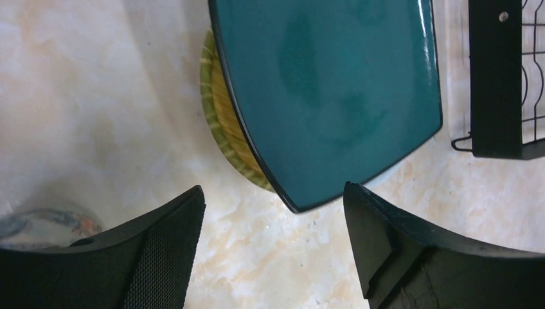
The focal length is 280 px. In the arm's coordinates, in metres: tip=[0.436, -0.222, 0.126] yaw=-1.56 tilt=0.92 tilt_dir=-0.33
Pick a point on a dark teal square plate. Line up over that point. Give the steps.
Dark teal square plate: at (330, 61)
Spot straight below the gripper: (243, 179)
Gap right in the picture ≈ 0.050 m
Gap up in the picture ≈ 0.081 m
Picture right, in the arm's axes = (cos(yaw), sin(yaw)) = (cos(-1.56), sin(-1.56)) = (0.011, -1.000)
Picture up, in the arm's axes = (-sin(yaw), cos(yaw)) = (1.000, 0.011)
Move = gap right * picture right + gap up * picture up = 0.050 * (0.011, -1.000) + 0.081 * (1.000, 0.011) = (0.082, -0.049) m
New position = tip + move = (0.436, -0.222) + (0.082, -0.049) = (0.518, -0.271) m
Distance to move = sqrt(0.082^2 + (-0.049)^2) = 0.096 m
Lined up to begin with (within 0.02 m)? 0.096 >= 0.02, so no
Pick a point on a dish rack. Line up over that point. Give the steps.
Dish rack: at (506, 135)
Spot straight below the gripper: (243, 179)
Gap right in the picture ≈ 0.290 m
Gap up in the picture ≈ 0.037 m
Picture right, in the arm's axes = (cos(yaw), sin(yaw)) = (cos(-1.56), sin(-1.56)) = (0.011, -1.000)
Picture up, in the arm's axes = (-sin(yaw), cos(yaw)) = (1.000, 0.011)
Move = gap right * picture right + gap up * picture up = 0.290 * (0.011, -1.000) + 0.037 * (1.000, 0.011) = (0.040, -0.290) m
New position = tip + move = (0.436, -0.222) + (0.040, -0.290) = (0.476, -0.512) m
Distance to move = sqrt(0.040^2 + (-0.290)^2) = 0.293 m
Lined up to begin with (within 0.02 m)? 0.293 >= 0.02, so no
